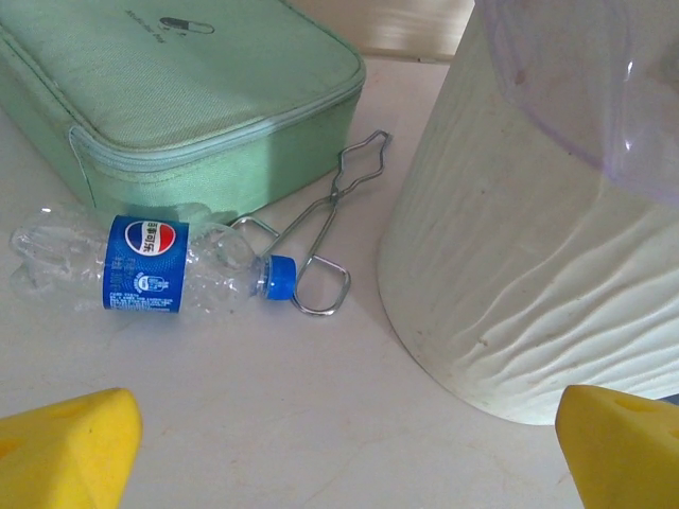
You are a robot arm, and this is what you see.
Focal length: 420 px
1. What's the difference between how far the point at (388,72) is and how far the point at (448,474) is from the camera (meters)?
Around 0.261 meters.
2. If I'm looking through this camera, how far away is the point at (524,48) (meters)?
Around 0.150 meters.
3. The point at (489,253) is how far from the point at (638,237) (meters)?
Around 0.061 meters.
